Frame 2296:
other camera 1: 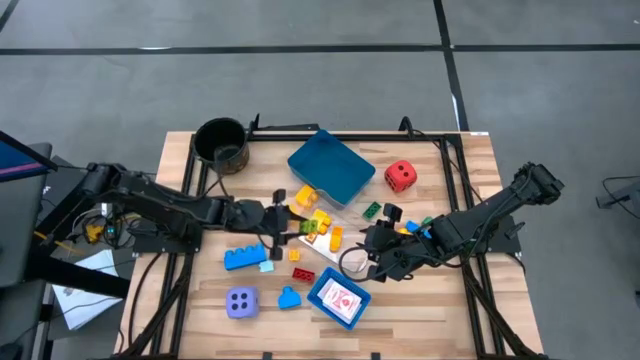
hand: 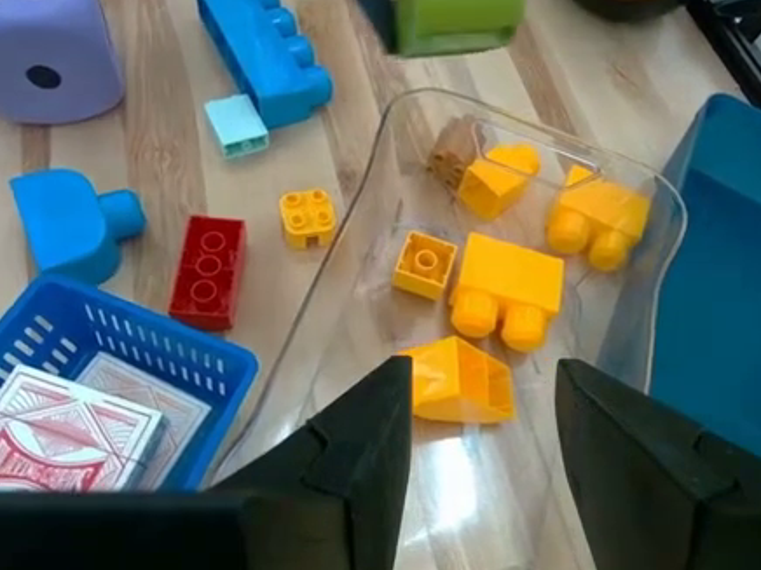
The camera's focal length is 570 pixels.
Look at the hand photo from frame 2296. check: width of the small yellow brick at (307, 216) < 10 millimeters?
No.

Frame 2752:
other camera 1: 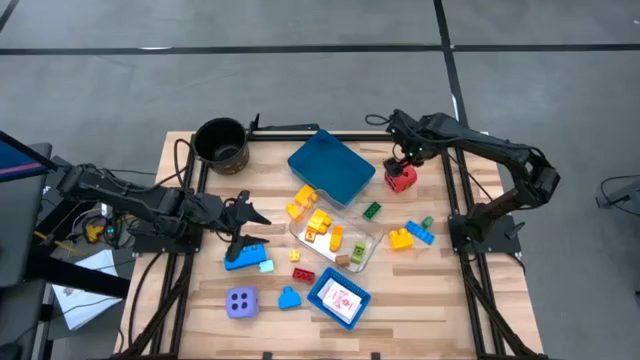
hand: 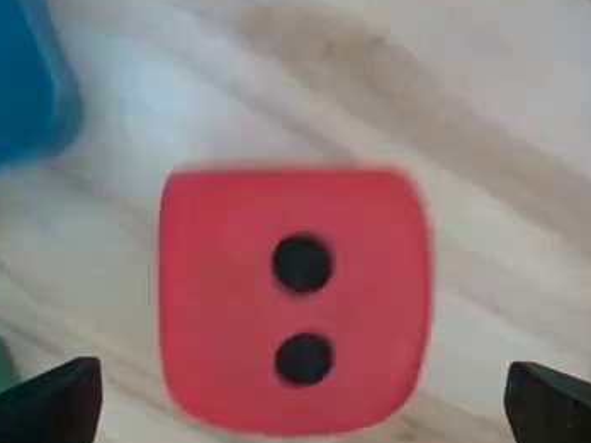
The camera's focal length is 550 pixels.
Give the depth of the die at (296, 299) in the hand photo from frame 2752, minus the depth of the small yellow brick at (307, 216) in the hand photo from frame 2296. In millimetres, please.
-201 millimeters.

